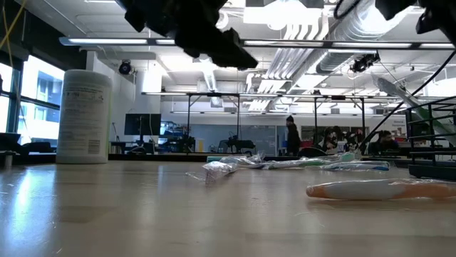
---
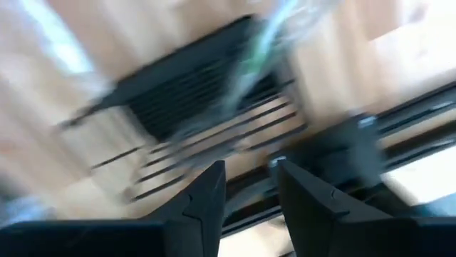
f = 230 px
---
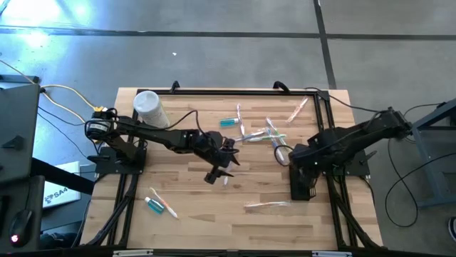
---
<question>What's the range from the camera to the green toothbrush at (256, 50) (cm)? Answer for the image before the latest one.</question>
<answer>22.6</answer>
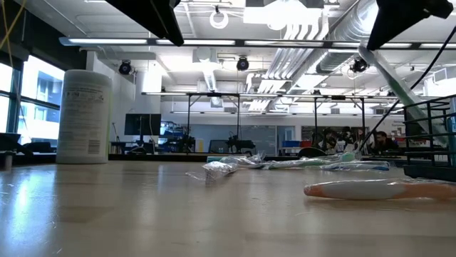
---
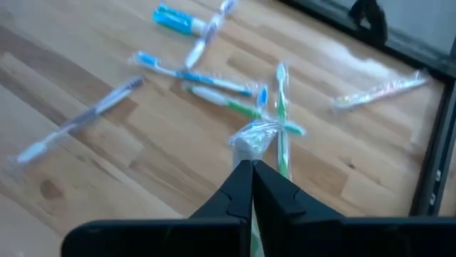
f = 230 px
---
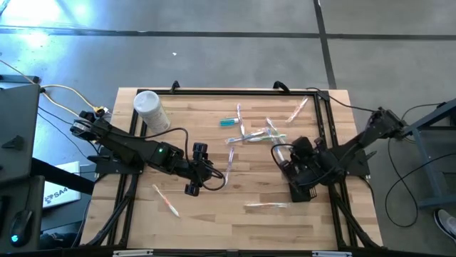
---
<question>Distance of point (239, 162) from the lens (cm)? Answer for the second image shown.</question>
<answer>29.1</answer>
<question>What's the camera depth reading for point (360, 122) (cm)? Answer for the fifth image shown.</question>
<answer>35.3</answer>
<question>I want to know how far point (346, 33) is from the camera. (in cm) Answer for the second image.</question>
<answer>22.9</answer>
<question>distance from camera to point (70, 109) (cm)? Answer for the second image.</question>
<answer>24.4</answer>
